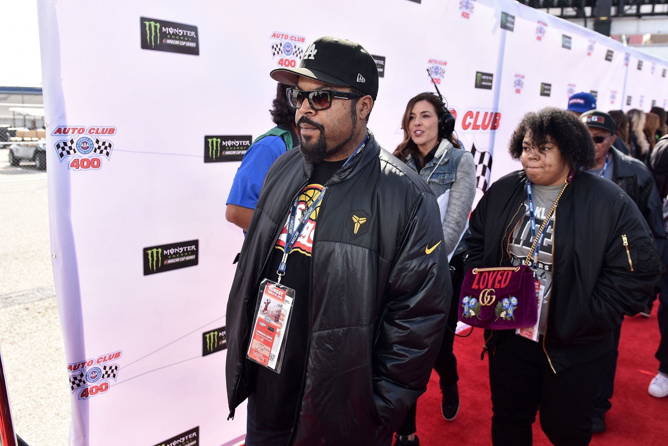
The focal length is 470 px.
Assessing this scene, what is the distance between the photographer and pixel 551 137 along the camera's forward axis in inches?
83.7

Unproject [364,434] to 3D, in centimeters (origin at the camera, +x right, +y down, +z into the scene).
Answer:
(9, 65, 145)

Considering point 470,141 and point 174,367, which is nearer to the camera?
point 174,367

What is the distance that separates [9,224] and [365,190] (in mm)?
7860

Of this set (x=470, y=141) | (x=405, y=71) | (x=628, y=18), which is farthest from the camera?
(x=628, y=18)

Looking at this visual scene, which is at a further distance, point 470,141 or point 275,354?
point 470,141

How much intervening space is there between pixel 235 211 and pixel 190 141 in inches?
20.9

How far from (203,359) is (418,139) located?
5.80 feet

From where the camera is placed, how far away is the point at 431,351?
58.1 inches

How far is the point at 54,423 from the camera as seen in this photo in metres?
2.99

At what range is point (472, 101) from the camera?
438 centimetres

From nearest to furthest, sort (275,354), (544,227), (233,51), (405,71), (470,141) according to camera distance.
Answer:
(275,354)
(544,227)
(233,51)
(405,71)
(470,141)

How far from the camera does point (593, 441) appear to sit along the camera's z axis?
293cm

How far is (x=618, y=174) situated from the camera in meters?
3.01

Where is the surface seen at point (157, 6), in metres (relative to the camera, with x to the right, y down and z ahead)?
(-0.82, -1.01, 2.21)

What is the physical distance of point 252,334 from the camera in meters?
1.63

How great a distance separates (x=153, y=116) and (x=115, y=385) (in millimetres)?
1326

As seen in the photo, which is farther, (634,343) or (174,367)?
(634,343)

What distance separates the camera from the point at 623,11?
568 inches

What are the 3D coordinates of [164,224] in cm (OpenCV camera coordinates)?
(-86, 1, 242)

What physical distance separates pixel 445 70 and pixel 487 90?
2.44ft

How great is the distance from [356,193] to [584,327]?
1224 millimetres

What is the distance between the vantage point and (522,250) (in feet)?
7.09
